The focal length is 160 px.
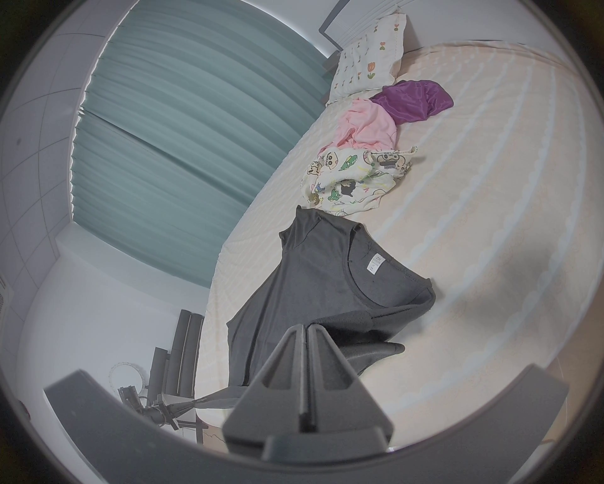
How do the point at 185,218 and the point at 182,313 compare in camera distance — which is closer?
the point at 185,218

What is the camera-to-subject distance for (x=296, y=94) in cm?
115.0

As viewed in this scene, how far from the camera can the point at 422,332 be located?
0.153 m

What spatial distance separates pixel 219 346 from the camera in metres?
0.580

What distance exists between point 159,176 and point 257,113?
116.7cm

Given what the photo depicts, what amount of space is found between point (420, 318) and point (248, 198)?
1.754 meters

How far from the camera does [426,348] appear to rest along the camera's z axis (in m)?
0.140

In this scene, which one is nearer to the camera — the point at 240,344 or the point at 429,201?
the point at 429,201

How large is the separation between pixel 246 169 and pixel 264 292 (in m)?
1.389

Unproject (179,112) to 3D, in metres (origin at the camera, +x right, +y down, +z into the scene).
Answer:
(-1.087, -1.146, 0.978)

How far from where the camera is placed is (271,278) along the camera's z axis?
47.7cm

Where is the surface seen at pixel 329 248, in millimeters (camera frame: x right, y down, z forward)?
(61, 13, 348)

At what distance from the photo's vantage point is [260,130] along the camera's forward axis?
1.286 m

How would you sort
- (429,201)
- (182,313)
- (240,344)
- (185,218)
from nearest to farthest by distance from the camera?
(429,201) < (240,344) < (185,218) < (182,313)

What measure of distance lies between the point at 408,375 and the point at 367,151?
1.199 feet

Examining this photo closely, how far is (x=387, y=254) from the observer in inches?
9.49

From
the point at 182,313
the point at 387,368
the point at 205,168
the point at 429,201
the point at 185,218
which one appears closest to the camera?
the point at 387,368

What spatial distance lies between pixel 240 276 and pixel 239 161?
3.937 feet

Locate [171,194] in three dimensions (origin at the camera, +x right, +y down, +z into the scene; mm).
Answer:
(-1402, -513, 1425)

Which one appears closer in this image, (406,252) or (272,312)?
(406,252)

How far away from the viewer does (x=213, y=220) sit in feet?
5.709

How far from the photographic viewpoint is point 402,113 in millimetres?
301

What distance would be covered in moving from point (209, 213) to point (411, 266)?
1.933 m
